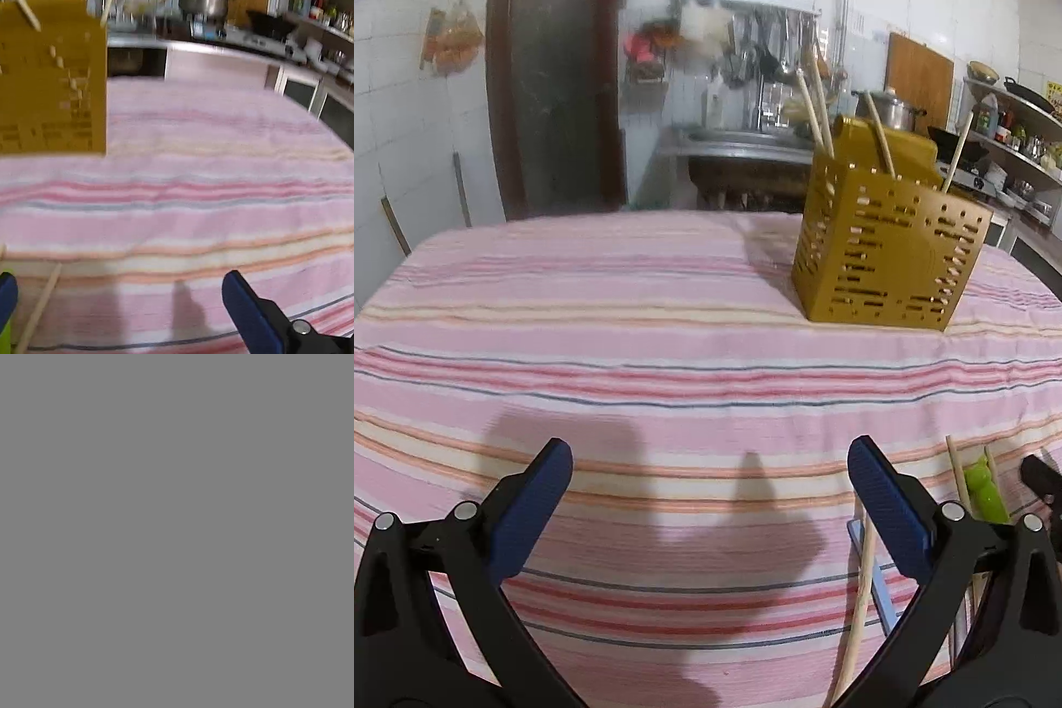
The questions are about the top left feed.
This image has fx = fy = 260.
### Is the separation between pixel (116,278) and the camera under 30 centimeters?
Yes.

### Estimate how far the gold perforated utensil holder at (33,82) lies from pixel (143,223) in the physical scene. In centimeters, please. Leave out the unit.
15.8

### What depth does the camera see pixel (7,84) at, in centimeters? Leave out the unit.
18.9

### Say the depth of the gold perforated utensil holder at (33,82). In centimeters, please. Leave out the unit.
19.5

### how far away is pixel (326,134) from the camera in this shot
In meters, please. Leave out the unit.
0.389

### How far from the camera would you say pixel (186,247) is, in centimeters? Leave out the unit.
18.0

